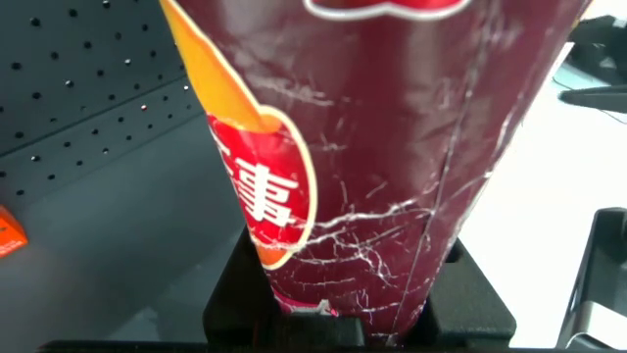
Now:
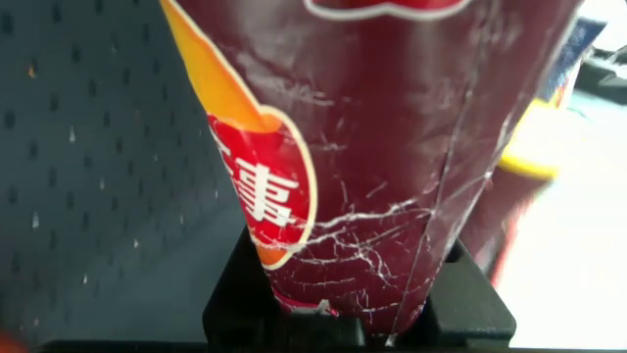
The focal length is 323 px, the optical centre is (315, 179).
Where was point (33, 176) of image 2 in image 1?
[20, 16]
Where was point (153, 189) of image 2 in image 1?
[143, 69]
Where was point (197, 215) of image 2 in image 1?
[186, 112]
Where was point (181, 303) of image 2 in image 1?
[166, 186]
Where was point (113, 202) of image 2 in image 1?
[102, 72]
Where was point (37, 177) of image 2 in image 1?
[24, 19]
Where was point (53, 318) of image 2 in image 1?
[40, 181]
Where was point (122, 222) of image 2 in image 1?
[111, 97]
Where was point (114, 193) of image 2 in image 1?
[103, 62]
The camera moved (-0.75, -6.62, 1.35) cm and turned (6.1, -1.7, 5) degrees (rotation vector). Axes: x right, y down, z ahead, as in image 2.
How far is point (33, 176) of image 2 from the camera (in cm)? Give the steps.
Match in image 1: (20, 16)
Lens distortion: small
Without the rotation = (20, 16) rotated by (-6.1, 1.7, -5) degrees = (38, 84)
Disparity in y = 84 − 176 = -92 px
Pixels from centre = 84 − 179 = -95 px
Depth = (focal length × move down − pixels from centre × move ahead) ÷ disparity = (323 × (-6.62) − (-95) × 1.35) ÷ (-92) = (-2138.26 − (-128.25)) ÷ (-92) = -2010.01 ÷ (-92) = 21.8 cm
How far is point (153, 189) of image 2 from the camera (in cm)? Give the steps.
Match in image 1: (143, 69)
Lens distortion: small
Without the rotation = (143, 69) rotated by (-6.1, 1.7, -5) degrees = (152, 122)
Disparity in y = 122 − 189 = -67 px
Pixels from centre = 122 − 179 = -57 px
Depth = (focal length × move down − pixels from centre × move ahead) ÷ disparity = (323 × (-6.62) − (-57) × 1.35) ÷ (-67) = (-2138.26 − (-76.95)) ÷ (-67) = -2061.31 ÷ (-67) = 30.8 cm
